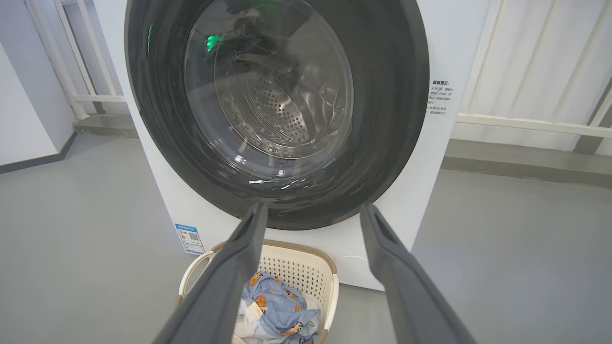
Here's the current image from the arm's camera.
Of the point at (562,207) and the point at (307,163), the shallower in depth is the point at (307,163).
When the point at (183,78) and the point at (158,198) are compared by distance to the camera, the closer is the point at (183,78).
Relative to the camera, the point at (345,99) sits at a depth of 359 millimeters.
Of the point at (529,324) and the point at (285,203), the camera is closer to the point at (285,203).
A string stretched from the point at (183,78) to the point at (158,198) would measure 654 millimeters.
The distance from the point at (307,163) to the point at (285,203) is 84 millimeters.
